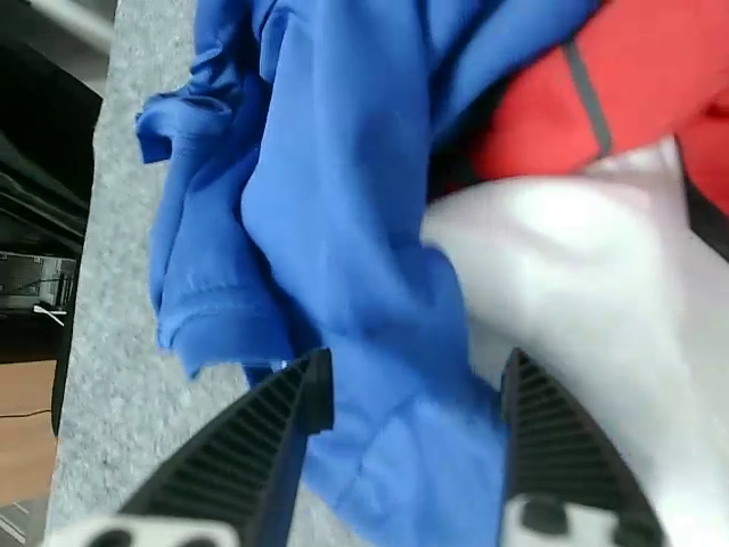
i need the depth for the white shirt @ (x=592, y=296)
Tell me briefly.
The depth at the white shirt @ (x=592, y=296) is 12.8cm.
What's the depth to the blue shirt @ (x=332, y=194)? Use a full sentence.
From the look of it, the blue shirt @ (x=332, y=194) is 11.7cm from the camera.
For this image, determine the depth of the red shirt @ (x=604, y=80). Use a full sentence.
In this image, the depth of the red shirt @ (x=604, y=80) is roughly 13.6cm.
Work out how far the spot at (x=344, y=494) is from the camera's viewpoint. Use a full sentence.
The distance between the camera and the spot at (x=344, y=494) comes out to 22.1cm.
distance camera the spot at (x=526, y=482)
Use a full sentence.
The estimated depth of the spot at (x=526, y=482) from the camera is 8.4cm.
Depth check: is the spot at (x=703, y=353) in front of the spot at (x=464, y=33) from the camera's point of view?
No.
